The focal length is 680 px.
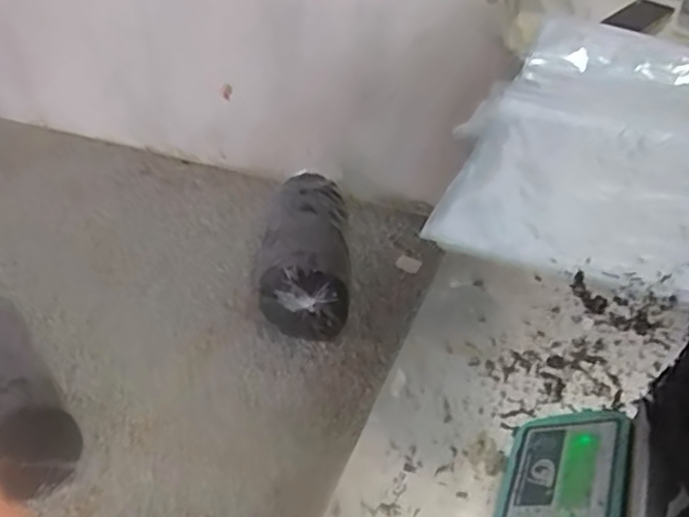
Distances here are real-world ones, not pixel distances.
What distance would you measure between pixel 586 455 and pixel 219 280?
129.0 centimetres

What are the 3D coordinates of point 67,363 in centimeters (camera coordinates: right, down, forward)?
(-62.2, 23.6, 153.8)

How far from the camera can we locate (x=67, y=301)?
1736 mm

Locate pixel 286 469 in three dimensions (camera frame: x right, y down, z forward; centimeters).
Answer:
(-11.6, 41.9, 135.4)

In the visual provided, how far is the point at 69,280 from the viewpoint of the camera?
1789mm

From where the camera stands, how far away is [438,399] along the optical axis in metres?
0.651

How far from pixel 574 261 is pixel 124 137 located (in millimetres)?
1695

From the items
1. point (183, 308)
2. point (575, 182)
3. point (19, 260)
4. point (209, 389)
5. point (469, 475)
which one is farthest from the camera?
point (19, 260)

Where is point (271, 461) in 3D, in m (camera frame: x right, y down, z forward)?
(-0.146, 0.406, 1.367)

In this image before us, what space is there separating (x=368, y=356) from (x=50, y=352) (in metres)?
0.728

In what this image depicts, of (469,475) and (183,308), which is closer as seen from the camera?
(469,475)

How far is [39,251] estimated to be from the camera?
188.1 centimetres

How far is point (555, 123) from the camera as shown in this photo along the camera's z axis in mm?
1029

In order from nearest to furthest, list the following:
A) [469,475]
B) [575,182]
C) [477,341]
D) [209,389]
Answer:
[469,475]
[477,341]
[575,182]
[209,389]

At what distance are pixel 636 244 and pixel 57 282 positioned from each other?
1467 millimetres

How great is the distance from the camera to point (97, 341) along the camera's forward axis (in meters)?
1.614

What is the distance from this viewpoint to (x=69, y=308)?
171.3cm

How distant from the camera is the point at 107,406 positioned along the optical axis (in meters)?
1.451

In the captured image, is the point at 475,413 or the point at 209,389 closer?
the point at 475,413

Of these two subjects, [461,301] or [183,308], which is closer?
[461,301]

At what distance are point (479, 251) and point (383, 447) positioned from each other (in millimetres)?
303

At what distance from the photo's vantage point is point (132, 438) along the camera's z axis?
1381 mm

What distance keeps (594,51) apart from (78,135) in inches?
64.74
